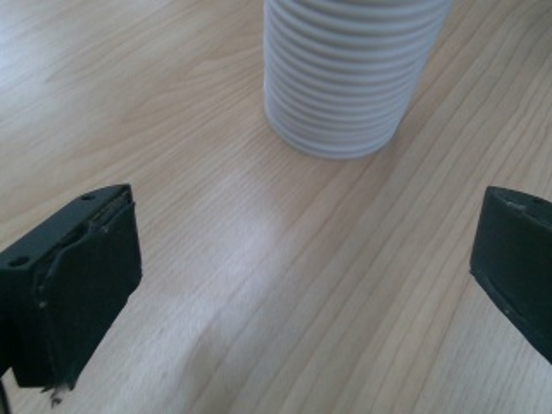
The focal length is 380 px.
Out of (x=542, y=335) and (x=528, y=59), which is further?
(x=528, y=59)

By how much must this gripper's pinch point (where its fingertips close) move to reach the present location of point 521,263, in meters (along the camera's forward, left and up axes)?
(-0.039, -0.038, -0.004)

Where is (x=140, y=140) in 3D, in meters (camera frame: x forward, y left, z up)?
(0.186, 0.067, 0.033)

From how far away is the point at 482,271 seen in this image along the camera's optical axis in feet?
0.28

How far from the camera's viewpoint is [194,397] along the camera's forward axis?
13.0 cm

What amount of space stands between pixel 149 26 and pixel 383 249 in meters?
0.19

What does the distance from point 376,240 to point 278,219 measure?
0.04 metres

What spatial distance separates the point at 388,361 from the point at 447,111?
13.7cm

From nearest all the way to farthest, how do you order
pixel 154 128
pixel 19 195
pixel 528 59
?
pixel 19 195 → pixel 154 128 → pixel 528 59

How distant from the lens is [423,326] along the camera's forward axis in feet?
0.47

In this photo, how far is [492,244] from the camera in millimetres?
80

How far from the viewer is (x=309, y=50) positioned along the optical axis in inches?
5.45

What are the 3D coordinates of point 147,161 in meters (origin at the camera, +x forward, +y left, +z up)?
(0.180, 0.061, 0.022)

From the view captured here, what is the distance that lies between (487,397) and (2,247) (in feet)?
0.65

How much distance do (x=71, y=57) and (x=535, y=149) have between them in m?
0.26

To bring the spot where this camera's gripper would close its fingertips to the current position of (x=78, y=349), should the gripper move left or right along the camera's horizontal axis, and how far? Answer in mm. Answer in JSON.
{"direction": "left", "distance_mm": 47}

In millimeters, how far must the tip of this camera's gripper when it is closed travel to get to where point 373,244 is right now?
57

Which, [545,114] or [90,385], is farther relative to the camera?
[545,114]

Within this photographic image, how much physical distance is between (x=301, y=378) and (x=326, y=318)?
24 mm

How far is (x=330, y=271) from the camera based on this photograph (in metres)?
0.15

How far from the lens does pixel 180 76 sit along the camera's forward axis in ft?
0.69

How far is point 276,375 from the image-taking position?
0.441 ft

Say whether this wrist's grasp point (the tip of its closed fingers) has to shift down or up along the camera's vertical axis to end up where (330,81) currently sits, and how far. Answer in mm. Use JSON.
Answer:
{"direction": "up", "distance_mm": 57}

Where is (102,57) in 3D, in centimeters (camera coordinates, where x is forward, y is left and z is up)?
(21.6, 9.9, 8.6)

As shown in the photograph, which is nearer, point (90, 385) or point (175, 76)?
point (90, 385)

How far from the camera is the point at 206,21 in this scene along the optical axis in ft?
0.77

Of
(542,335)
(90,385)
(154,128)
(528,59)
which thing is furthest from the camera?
(528,59)
